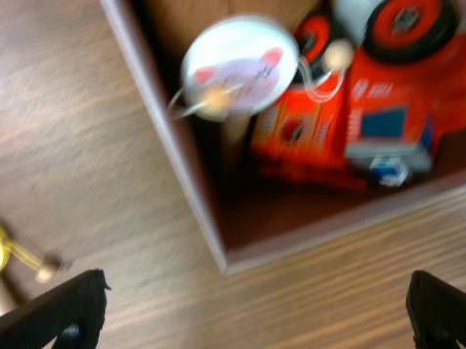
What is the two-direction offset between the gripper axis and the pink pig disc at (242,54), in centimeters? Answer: left 0.6, up 6.0
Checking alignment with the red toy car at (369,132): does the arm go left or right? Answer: right
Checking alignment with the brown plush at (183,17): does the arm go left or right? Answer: left
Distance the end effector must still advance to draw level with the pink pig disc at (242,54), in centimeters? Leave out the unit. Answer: 5.8
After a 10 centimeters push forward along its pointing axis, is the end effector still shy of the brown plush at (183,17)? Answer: No
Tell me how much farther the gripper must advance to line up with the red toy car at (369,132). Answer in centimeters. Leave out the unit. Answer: 5.0
